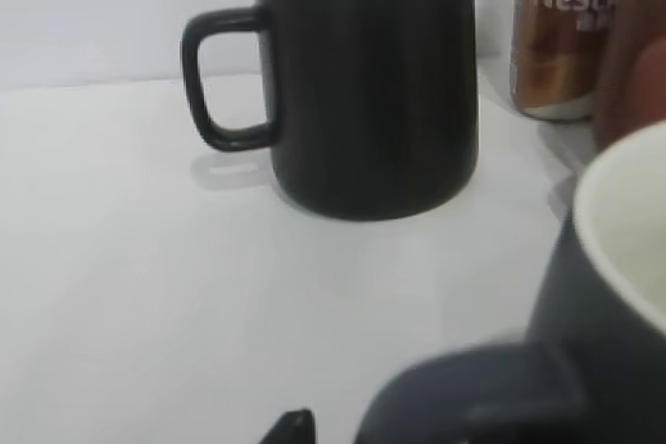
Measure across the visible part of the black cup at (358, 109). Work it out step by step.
True span ≈ 11.1 cm
Edge pixels: (191, 109), (475, 109)
Span in pixels = 475 − 191 = 284 px
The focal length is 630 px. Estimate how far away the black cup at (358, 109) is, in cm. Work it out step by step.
Distance = focal length × true span ÷ span in pixels = 630 × 11.1 ÷ 284 = 24.6 cm
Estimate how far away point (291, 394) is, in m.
0.178
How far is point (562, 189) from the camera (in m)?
0.261
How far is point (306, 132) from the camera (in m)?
0.237
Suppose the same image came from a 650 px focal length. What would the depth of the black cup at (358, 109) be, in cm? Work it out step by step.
Distance = focal length × true span ÷ span in pixels = 650 × 11.1 ÷ 284 = 25.4 cm
